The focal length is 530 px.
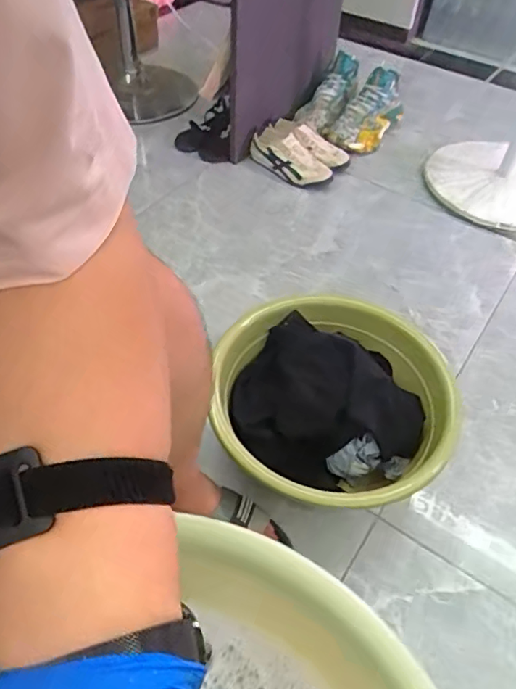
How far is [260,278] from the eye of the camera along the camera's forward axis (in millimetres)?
1167

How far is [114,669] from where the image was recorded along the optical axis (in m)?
0.200

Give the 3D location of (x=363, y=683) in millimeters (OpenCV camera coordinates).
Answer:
(67, 215, 338)

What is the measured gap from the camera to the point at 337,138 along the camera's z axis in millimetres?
1367

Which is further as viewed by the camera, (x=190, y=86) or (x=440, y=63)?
(x=440, y=63)

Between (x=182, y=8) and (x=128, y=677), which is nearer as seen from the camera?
(x=128, y=677)

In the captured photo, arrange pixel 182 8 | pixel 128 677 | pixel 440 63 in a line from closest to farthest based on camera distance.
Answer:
1. pixel 128 677
2. pixel 440 63
3. pixel 182 8

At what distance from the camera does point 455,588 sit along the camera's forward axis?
773 mm

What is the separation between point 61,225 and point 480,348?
94.8 centimetres

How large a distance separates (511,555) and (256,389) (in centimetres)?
45.4

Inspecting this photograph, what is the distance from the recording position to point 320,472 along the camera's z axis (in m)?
0.854

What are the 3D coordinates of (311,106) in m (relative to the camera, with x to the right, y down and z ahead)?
(0.138, -0.609, 1.367)

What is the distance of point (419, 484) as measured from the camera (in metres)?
0.714

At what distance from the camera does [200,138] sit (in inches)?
55.38

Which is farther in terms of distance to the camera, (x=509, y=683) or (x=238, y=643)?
(x=509, y=683)

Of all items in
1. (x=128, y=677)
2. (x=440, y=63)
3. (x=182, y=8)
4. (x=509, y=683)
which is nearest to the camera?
(x=128, y=677)

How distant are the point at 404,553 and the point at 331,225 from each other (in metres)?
0.716

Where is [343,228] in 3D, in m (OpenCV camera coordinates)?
(0.194, -0.261, 1.208)

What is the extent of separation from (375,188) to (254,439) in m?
0.780

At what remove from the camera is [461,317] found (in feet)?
3.615

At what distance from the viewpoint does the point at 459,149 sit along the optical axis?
1353mm

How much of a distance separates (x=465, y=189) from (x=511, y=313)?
14.85 inches

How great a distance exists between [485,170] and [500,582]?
93.5 cm
